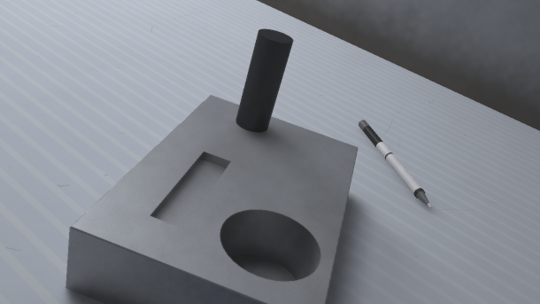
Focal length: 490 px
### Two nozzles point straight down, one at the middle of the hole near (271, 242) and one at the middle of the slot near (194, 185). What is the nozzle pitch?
about 5 centimeters

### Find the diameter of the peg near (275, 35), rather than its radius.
about 2 centimeters

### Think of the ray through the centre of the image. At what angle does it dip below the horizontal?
about 29 deg

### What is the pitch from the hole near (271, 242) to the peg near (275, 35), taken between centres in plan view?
about 11 centimeters

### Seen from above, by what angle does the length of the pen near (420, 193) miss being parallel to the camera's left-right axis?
about 75 deg

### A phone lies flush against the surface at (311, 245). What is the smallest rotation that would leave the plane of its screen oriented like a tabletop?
about 90 deg

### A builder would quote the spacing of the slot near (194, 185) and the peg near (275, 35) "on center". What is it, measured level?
about 8 centimeters

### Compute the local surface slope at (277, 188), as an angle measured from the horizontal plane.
about 0 deg

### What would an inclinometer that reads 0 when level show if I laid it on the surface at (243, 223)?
about 90 deg

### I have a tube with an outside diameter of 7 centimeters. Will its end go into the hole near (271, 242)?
no

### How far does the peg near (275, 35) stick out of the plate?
about 6 centimeters

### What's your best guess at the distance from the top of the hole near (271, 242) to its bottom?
about 3 centimeters

